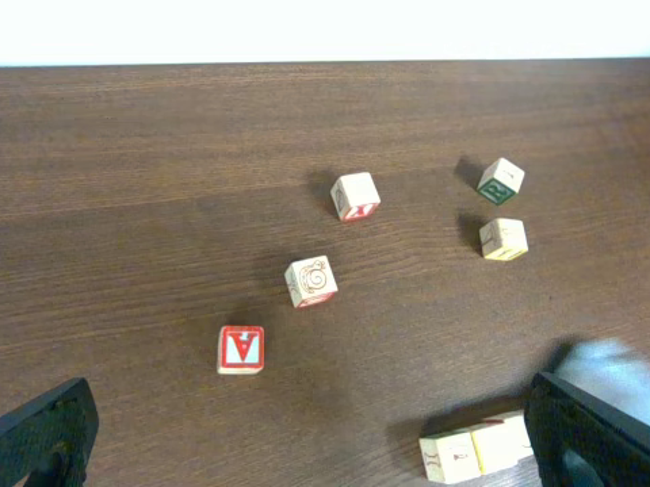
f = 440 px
how far is it point [516, 305] to point [236, 417]
[centimeters]
28.3 cm

how far between point [337, 168] and point [329, 163]
[centimeters]
1.0 cm

Quick one: depth of the red-faced letter cube in centimeters?
30.9 cm

